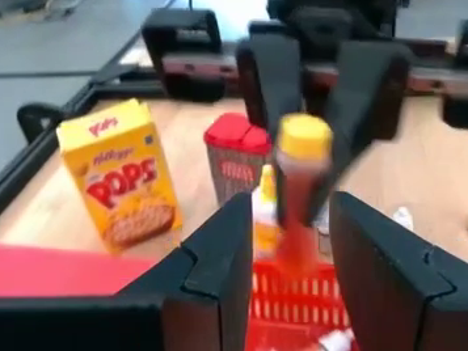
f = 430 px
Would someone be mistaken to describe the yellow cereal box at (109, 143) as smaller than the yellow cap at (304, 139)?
Yes.
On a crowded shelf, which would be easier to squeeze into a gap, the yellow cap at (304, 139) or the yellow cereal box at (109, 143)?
The yellow cap.
